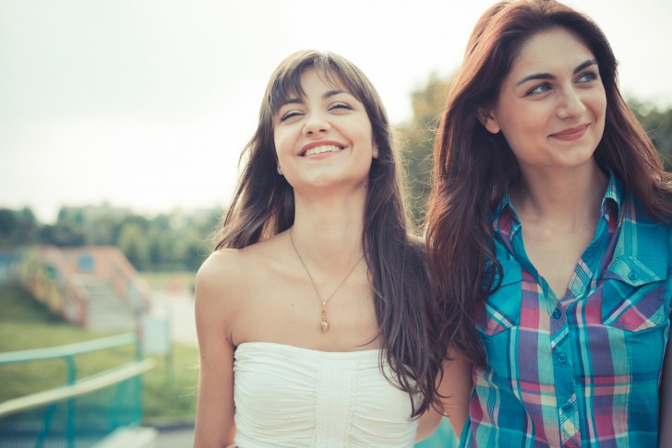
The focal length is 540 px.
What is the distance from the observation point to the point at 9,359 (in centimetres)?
320

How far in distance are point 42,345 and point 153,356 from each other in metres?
2.60

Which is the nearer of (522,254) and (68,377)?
(522,254)

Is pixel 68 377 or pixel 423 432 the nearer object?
pixel 423 432

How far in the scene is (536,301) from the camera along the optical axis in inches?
84.9

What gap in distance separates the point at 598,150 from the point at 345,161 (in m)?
1.13

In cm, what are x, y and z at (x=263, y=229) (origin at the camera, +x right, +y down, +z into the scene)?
(-37, 3, 278)

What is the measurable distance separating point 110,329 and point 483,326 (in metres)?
14.9

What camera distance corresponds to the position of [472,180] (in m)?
2.50

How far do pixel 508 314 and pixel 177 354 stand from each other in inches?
515

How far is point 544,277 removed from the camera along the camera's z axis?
2209mm

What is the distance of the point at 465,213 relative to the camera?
7.91 ft

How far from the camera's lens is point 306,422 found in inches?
87.9

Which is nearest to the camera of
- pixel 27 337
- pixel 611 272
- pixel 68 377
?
pixel 611 272

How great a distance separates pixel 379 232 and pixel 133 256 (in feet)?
48.2

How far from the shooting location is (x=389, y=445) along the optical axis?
228 centimetres

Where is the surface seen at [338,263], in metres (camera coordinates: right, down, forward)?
(0.01, 0.18, 2.53)

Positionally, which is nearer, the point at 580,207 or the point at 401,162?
the point at 580,207

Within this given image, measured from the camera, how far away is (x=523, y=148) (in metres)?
2.28

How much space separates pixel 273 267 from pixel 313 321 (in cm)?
33

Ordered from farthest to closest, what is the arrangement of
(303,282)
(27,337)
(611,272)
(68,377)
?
(27,337) > (68,377) > (303,282) > (611,272)

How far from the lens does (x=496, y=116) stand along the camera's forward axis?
2.41 metres

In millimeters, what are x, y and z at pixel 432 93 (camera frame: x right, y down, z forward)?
(2819, -3816, 15797)
